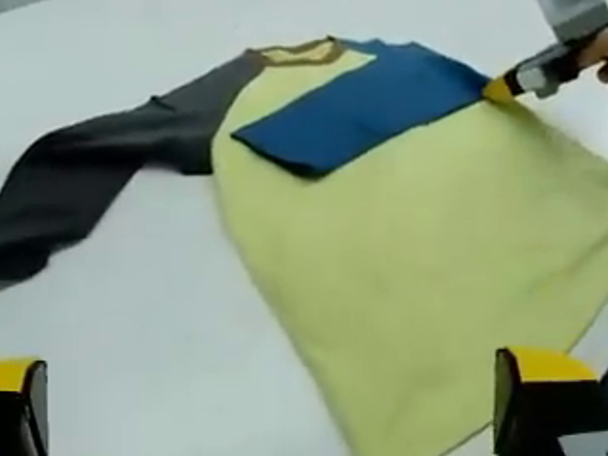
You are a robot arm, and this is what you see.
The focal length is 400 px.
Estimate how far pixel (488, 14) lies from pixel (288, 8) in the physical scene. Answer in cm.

42.4

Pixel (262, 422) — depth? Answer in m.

0.177

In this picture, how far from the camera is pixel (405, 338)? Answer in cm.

21.1

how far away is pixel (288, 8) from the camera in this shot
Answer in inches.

23.8

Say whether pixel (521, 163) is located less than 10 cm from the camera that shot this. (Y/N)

N

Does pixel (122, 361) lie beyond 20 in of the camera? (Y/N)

N

